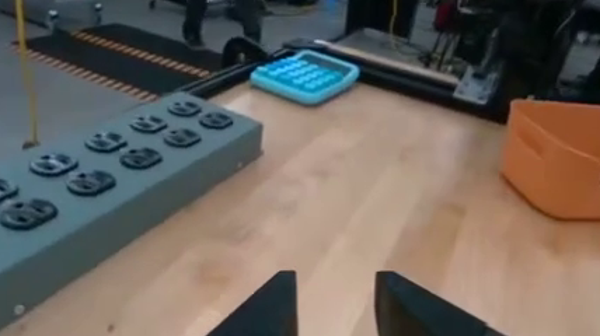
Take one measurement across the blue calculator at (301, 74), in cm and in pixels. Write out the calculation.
Actual span ≈ 11.5 cm
Opposite edges: (268, 64), (344, 89)
Span in pixels = √((344 - 268)² + (89 - 64)²) = 80 px
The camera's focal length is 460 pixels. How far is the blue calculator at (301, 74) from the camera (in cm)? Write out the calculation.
Distance from the camera = focal length · actual span / span in pixels = 460 · 11.5 / 80 = 66.1 cm
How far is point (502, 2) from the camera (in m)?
0.477
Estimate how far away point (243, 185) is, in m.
0.435
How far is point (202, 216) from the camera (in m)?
0.388
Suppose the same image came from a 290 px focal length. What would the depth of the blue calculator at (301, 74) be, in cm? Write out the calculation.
Distance from the camera = focal length · actual span / span in pixels = 290 · 11.5 / 80 = 41.7 cm
